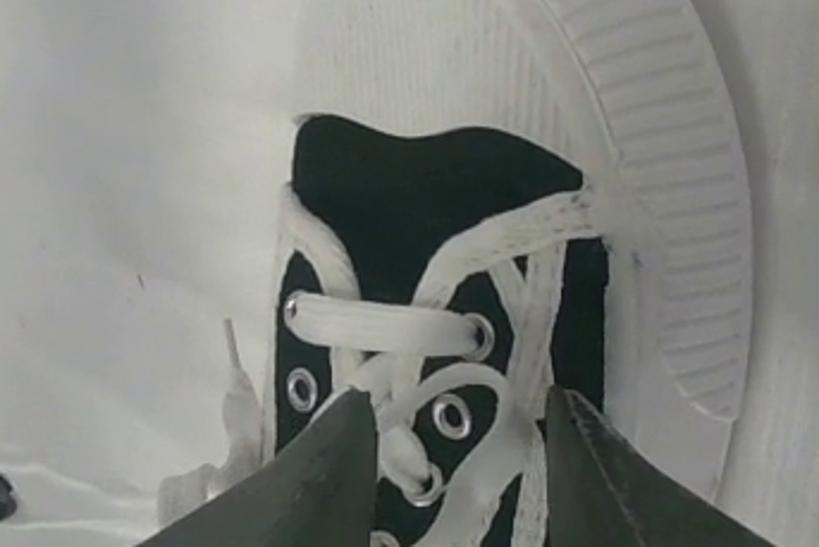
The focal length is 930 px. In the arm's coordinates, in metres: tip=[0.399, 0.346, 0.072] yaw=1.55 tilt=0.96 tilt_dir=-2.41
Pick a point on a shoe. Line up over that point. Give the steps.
Shoe: at (516, 216)
Where the gripper would land: (509, 392)
Gap right in the image ≈ -0.001 m
Gap up in the image ≈ 0.030 m
Image right, in the arm's axes = (cos(yaw), sin(yaw)) = (cos(1.55), sin(1.55)) = (0.021, 1.000)
Image up, in the arm's axes = (-sin(yaw), cos(yaw)) = (-1.000, 0.021)
Move = gap right × image right + gap up × image up = -0.001 × (0.021, 1.000) + 0.030 × (-1.000, 0.021) = (-0.030, 0.000) m
Target = tip + move = (0.399, 0.346) + (-0.030, 0.000) = (0.369, 0.346) m
Distance to move = √((-0.030)² + 0.000²) = 0.030 m
Lined up to begin with (within 0.02 m)? 0.030 ≥ 0.02, so no
